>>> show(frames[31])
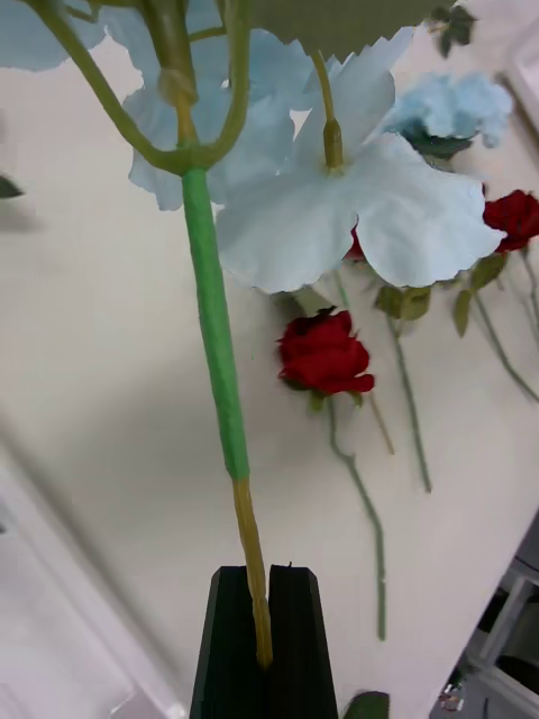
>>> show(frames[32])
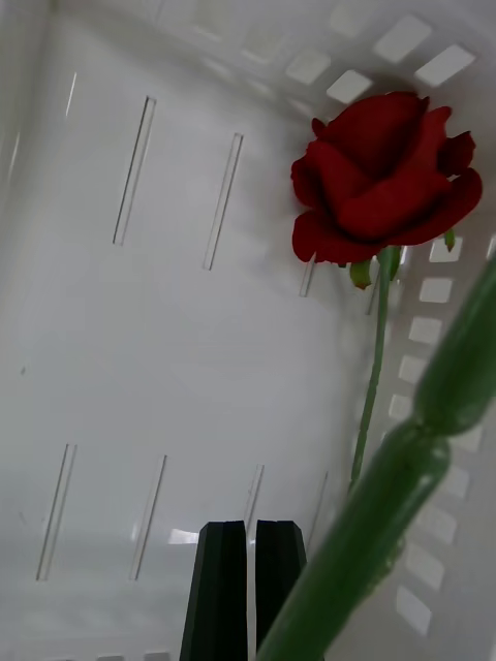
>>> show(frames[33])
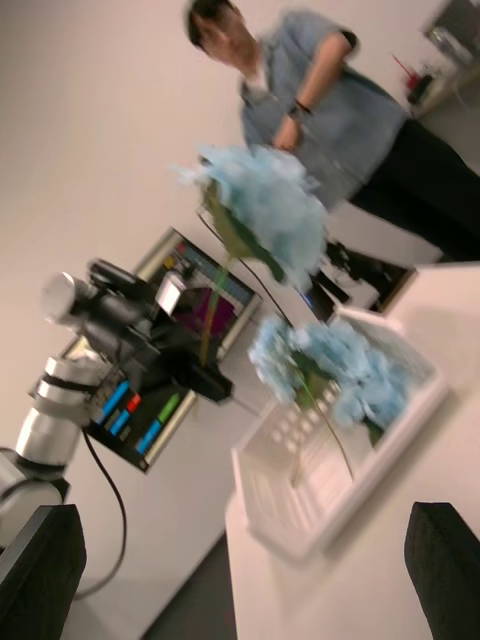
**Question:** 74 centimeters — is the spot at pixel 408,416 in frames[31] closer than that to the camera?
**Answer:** yes

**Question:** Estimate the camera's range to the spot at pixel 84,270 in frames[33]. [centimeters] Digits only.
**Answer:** 224.5

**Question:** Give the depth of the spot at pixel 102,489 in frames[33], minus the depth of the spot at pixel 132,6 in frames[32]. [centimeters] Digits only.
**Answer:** 224.7

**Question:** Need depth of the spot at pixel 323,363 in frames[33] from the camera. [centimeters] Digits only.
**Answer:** 65.3

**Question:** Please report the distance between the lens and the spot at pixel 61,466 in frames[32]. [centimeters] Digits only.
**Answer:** 20.1

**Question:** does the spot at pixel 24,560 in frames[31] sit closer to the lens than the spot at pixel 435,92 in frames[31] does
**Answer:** yes

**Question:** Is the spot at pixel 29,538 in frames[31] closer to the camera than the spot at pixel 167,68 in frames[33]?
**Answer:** yes

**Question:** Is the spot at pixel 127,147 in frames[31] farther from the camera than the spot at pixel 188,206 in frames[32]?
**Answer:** yes

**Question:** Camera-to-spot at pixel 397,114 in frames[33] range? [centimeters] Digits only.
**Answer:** 121.6

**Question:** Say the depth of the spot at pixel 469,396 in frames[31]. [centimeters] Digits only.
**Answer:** 52.1

